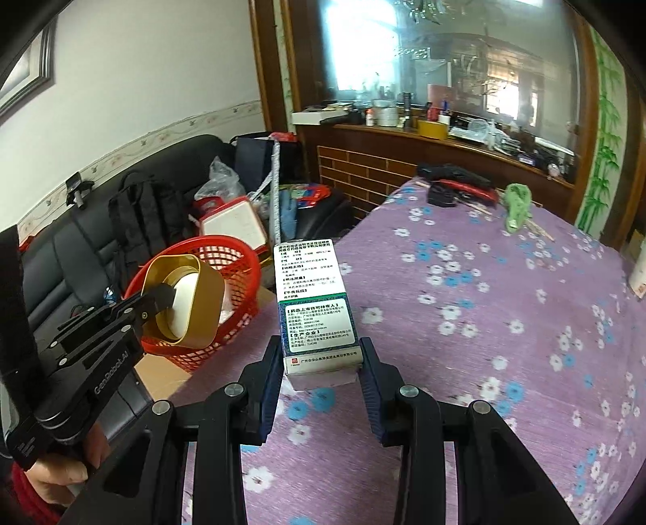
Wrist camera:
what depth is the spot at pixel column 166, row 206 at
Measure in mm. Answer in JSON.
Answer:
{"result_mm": 698}
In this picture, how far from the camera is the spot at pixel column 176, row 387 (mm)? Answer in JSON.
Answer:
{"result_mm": 360}
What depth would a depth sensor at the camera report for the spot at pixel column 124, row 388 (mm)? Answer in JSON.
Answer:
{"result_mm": 537}
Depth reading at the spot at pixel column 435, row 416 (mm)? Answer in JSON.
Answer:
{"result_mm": 60}
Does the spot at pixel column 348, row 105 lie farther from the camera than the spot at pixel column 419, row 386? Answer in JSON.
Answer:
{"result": true}
